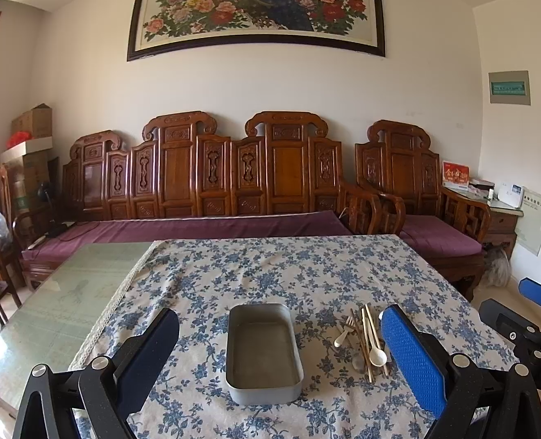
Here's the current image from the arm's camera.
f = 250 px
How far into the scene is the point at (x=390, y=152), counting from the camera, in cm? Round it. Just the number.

154

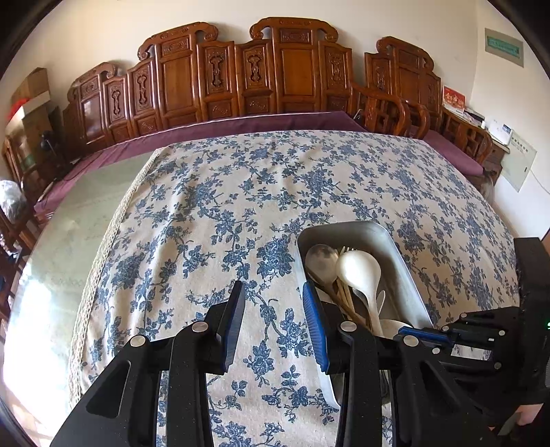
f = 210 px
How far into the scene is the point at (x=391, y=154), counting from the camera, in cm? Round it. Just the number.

51

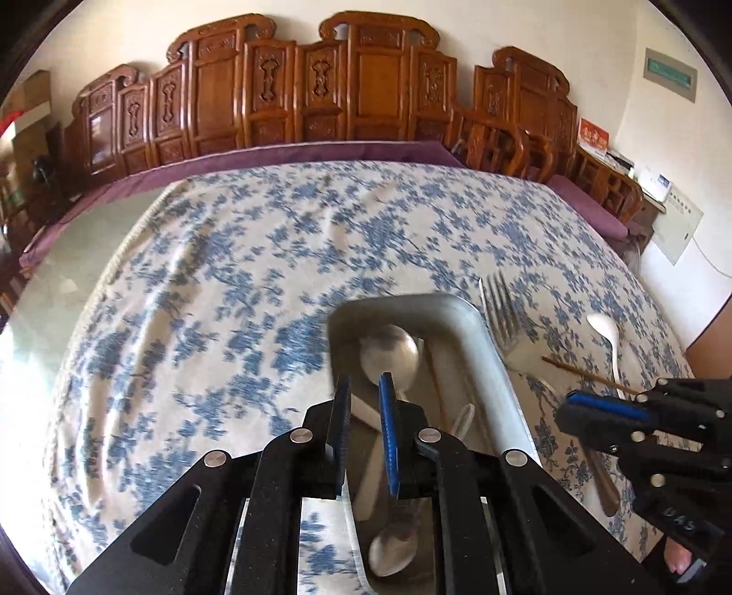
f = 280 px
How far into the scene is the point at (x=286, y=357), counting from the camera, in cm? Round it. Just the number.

24

